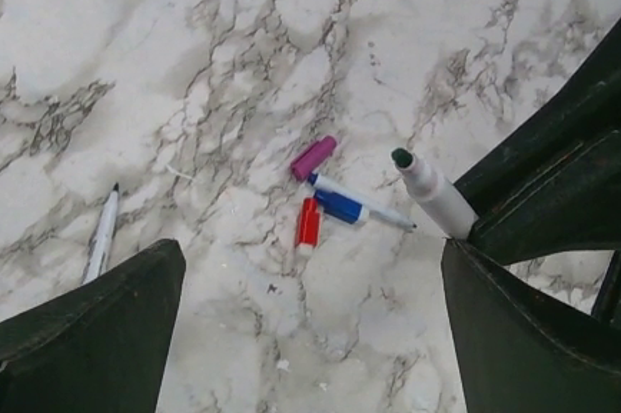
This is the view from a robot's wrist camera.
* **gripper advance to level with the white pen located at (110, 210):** 116 mm
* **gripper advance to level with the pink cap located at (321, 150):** 190 mm
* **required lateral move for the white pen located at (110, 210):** Left
